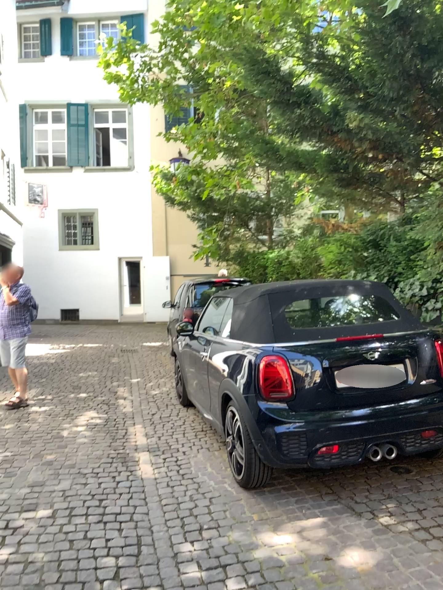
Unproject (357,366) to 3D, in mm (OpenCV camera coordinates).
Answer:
(900, 488, 3283)

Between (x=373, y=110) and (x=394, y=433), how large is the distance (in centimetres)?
305

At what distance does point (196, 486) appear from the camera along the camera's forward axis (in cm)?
353

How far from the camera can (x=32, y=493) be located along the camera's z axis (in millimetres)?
3420

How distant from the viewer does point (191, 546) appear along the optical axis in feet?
8.86

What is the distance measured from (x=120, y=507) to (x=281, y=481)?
3.70 ft

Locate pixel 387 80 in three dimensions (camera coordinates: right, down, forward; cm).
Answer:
(140, -181, 419)

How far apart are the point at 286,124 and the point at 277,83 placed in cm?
43

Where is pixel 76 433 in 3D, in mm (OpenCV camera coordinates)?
(-1396, 1338, 4707)

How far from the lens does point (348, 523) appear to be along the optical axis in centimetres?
286

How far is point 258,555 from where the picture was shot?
8.46ft

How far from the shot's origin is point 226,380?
3.77 metres

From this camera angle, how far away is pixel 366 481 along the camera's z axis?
11.1 feet

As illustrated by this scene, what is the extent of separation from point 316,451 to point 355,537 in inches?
21.8

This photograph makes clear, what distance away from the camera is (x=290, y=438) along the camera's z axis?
10.2ft

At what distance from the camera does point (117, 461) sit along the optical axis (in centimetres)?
402

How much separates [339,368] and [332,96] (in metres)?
2.75

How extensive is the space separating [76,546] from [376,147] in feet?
13.9
